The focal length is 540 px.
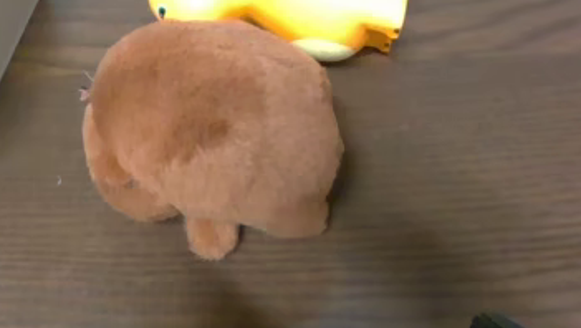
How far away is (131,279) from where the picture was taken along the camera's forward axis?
0.226m

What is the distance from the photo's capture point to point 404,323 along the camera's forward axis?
22.2cm

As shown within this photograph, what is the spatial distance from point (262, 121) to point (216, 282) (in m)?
0.079

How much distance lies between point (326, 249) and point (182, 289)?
6.5cm

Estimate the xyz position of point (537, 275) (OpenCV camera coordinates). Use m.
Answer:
(0.099, 0.046, 0.238)

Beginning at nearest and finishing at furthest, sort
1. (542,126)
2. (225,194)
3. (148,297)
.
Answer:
(225,194) < (148,297) < (542,126)

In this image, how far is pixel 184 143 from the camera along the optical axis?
18.7 cm

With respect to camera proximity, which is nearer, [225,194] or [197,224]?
[225,194]

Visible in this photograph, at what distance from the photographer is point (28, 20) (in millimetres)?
332

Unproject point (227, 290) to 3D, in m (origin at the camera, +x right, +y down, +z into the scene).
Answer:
(-0.027, 0.053, 0.226)

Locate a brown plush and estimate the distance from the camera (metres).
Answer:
[214,141], 0.187 metres

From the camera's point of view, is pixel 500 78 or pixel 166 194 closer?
pixel 166 194

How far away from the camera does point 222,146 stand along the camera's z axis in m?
0.188

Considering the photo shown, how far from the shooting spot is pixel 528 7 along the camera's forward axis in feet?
1.136

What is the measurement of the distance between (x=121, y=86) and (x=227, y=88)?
0.135 feet

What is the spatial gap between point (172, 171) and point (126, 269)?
0.063 m

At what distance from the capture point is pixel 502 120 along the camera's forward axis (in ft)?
0.950

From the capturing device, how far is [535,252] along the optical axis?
24.4cm
